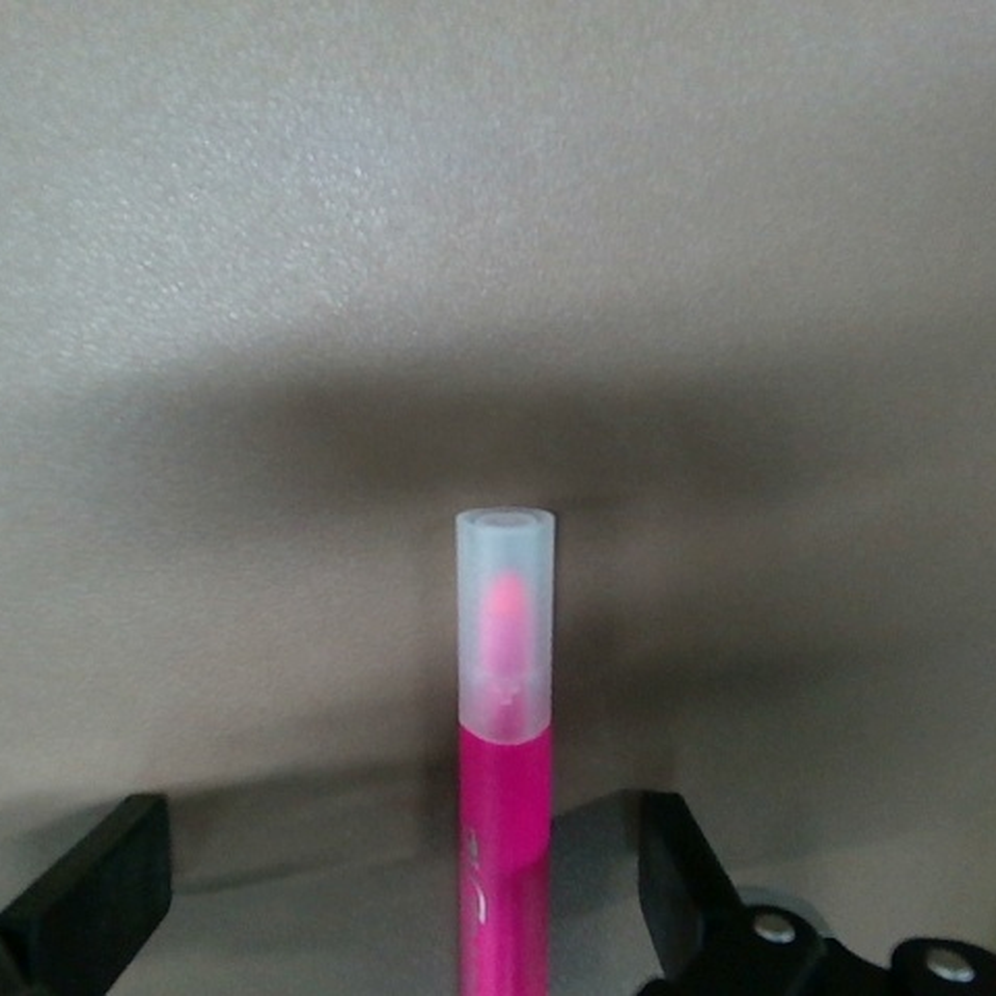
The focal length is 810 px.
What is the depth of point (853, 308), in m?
0.12
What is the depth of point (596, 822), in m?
0.14
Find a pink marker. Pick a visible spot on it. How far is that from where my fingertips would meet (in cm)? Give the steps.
Where the fingertips would meet: pixel (406, 811), depth ≈ 16.4 cm
Pink marker: pixel (503, 544), depth ≈ 12.1 cm
Ahead = object depth − fingertip depth = 12.1 − 16.4 = -4.3 cm
Right of the fingertips ≈ 1.7 cm
Down from the fingertips ≈ -5.7 cm
Total distance = √(ahead² + right² + down²) = √((-4.3)² + 1.7² + (-5.7)²) = 7.3 cm
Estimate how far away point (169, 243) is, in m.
0.11
